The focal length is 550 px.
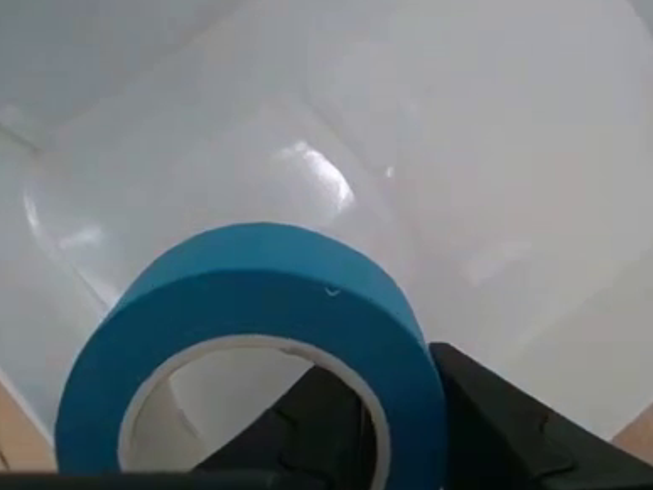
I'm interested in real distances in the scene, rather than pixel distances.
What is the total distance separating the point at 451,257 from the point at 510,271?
0.058ft

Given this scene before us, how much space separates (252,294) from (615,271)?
12.2 centimetres

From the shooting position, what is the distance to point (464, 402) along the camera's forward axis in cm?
7.8

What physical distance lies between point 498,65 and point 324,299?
0.365 feet

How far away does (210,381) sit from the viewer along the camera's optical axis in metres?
0.15

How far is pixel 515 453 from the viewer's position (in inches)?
2.45

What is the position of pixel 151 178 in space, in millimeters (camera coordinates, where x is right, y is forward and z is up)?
(-47, 149, 18)

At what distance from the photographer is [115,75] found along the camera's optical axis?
0.15 meters

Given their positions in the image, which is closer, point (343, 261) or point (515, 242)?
point (343, 261)

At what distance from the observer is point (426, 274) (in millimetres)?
152

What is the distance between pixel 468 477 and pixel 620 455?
2.3cm

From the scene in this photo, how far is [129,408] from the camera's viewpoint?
82 mm

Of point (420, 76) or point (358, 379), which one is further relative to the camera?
point (420, 76)

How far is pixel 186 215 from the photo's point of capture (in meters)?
0.15

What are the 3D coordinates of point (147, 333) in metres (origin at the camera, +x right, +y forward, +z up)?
(-0.026, 0.079, -0.013)

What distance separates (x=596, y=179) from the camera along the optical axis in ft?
0.52

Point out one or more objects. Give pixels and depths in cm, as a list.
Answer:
- white bin [512,149]: 15.7 cm
- tape roll [252,360]: 14.8 cm

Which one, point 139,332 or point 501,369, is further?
point 501,369
